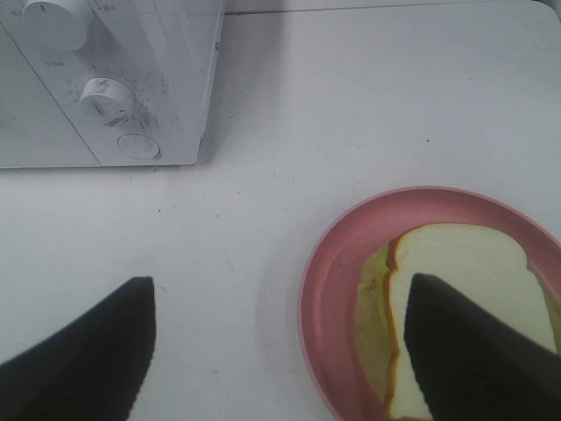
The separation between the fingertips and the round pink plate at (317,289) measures 0.23 m.
